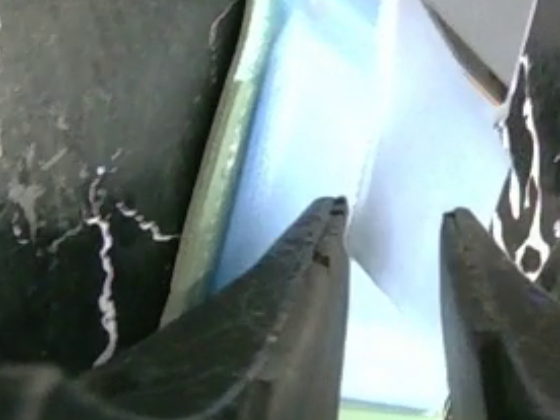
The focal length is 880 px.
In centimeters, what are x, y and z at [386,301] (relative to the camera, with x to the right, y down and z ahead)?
(2.3, 1.9, 18.6)

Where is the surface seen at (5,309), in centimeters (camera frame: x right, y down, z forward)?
(-3.6, 1.3, 12.4)

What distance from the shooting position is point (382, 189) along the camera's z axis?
0.176 m

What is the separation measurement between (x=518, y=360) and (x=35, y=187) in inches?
2.88

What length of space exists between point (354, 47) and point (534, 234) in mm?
137

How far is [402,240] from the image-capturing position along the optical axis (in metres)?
0.185

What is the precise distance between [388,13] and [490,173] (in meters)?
0.064

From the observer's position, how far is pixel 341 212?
15.2 cm

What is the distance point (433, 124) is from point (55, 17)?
0.306 feet

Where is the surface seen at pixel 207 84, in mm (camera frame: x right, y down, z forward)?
(-12, -21, 149)

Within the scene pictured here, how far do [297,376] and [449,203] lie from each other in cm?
10.7

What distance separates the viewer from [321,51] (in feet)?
0.523

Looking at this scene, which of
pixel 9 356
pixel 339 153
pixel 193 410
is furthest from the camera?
pixel 339 153

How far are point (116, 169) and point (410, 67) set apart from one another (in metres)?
0.071

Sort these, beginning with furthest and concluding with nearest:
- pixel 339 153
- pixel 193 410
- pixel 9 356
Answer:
pixel 339 153 > pixel 9 356 > pixel 193 410

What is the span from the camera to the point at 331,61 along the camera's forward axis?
16.2cm

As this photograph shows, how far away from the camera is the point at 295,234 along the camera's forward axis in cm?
12.7

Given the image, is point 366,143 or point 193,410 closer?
point 193,410

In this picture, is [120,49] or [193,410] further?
[120,49]

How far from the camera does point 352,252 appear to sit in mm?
167

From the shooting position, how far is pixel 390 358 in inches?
7.56

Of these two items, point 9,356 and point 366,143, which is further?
point 366,143

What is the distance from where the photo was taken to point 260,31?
0.495 ft
